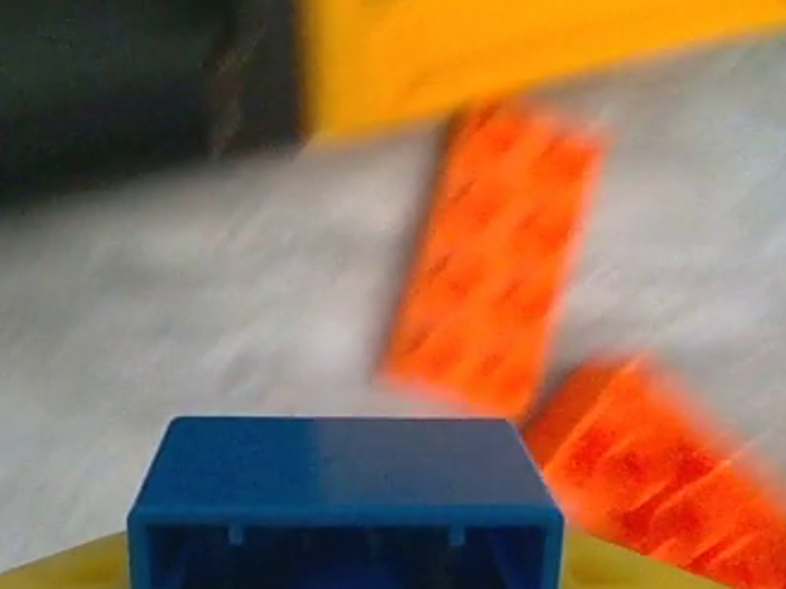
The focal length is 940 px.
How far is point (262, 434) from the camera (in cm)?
8.5
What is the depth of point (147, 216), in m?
0.191
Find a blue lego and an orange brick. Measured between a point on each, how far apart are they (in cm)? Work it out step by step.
Blue lego: at (348, 575), depth ≈ 7.5 cm
Orange brick: at (470, 338), depth ≈ 19.1 cm
Difference in the image plane ≈ 2.8 cm
Depth difference = 19.1 − 7.5 = 11.6 cm
Total distance = √(difference in the image plane² + depth difference²) = √(2.8² + 11.6²) = 11.9 cm
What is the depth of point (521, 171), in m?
0.197
